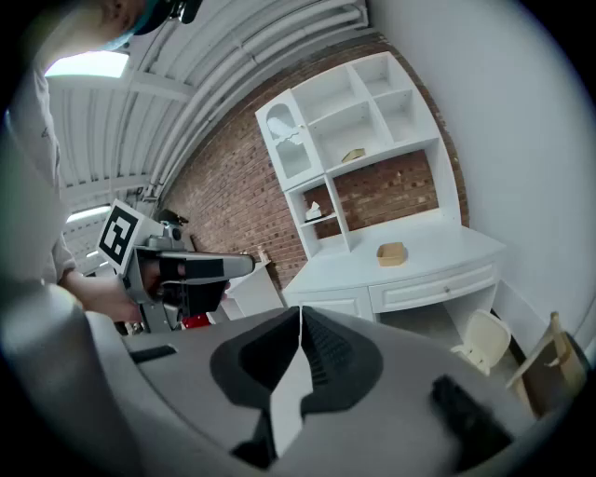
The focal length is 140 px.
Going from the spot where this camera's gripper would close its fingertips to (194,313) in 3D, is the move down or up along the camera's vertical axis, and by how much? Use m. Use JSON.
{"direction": "down", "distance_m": 0.055}

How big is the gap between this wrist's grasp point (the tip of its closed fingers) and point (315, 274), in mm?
666

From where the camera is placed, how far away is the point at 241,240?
164.9 centimetres

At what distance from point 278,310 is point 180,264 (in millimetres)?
117

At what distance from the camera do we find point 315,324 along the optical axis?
0.269 ft

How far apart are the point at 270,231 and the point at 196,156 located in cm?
165.7

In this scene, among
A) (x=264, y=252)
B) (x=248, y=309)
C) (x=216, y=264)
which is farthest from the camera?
(x=264, y=252)

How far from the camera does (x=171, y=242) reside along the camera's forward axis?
0.153 metres

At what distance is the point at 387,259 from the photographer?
0.531 meters

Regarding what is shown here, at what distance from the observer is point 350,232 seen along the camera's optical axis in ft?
3.471

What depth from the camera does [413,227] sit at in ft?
2.707

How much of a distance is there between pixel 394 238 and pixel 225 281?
927 mm

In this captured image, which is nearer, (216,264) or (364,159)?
(216,264)

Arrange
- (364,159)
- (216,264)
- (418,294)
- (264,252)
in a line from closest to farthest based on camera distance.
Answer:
(216,264) → (418,294) → (364,159) → (264,252)

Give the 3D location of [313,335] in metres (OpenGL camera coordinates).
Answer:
(0.009, -0.067, -0.084)

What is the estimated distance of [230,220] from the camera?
1631mm

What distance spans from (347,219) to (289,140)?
0.737 metres

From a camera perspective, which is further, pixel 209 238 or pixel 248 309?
pixel 209 238

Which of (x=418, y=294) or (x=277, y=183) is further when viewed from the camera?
(x=277, y=183)

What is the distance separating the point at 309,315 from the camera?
0.090m

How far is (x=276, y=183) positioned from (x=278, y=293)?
1260 mm

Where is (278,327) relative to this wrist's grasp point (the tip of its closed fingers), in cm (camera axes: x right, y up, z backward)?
(-0.7, -0.4, 2.6)

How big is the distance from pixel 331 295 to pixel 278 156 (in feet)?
2.913

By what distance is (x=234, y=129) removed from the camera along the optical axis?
1.260 m

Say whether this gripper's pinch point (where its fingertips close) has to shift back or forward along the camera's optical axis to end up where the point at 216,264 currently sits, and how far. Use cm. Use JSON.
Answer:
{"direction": "forward", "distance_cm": 3.4}

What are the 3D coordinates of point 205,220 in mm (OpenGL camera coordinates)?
(-1411, 266, -1848)

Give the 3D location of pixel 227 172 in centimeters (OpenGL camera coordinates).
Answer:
(-84.9, 76.6, -145.1)
